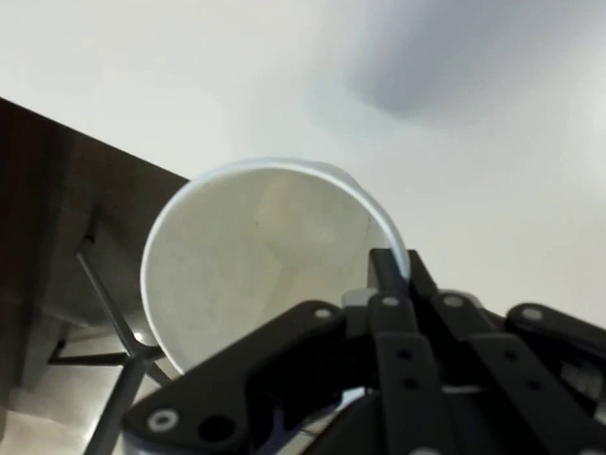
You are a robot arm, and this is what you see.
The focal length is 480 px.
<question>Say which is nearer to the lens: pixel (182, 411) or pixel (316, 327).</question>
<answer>Pixel (182, 411)</answer>
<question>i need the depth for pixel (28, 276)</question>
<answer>123.2 cm</answer>
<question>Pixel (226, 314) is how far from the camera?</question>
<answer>20.0 cm</answer>
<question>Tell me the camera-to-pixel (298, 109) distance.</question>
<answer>29.4 cm</answer>
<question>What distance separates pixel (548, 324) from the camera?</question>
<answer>11.6 cm</answer>
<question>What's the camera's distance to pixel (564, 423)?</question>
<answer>7.6 cm</answer>
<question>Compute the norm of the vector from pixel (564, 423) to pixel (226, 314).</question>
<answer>14.5 cm</answer>
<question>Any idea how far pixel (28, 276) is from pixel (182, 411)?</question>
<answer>133.7 cm</answer>
